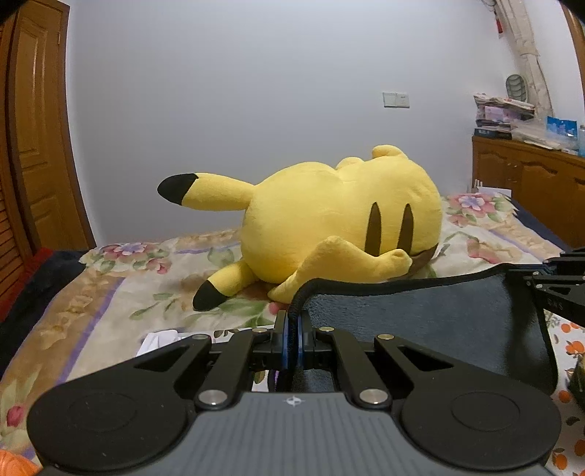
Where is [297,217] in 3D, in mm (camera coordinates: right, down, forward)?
(3, -57, 425)

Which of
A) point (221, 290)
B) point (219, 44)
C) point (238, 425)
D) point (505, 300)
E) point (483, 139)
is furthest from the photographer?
point (483, 139)

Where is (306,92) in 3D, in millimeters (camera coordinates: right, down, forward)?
(59, -883, 1304)

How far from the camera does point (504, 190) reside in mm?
1271

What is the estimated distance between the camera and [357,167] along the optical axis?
1.604ft

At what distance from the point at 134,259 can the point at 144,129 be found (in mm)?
1040

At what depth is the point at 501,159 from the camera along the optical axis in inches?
49.16

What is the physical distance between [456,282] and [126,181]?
170.3 centimetres

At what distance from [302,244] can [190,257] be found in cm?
38.6

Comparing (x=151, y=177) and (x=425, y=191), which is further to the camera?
(x=151, y=177)

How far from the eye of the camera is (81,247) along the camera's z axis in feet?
4.29

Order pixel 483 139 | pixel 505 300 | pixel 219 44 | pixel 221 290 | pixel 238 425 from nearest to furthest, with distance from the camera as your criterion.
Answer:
pixel 238 425, pixel 505 300, pixel 221 290, pixel 219 44, pixel 483 139

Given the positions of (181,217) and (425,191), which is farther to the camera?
(181,217)

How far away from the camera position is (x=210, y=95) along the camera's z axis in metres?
1.25

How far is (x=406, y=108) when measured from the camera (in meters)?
1.38

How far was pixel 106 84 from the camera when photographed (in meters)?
1.09

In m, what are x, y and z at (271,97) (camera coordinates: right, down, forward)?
(-0.130, -0.845, 1.297)

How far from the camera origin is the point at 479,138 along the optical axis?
1395 millimetres

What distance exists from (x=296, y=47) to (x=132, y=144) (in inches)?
42.56

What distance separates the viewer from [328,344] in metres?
0.10

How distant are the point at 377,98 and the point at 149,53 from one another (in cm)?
135.9

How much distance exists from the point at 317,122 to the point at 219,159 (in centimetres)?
57.5

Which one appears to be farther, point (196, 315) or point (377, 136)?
point (377, 136)
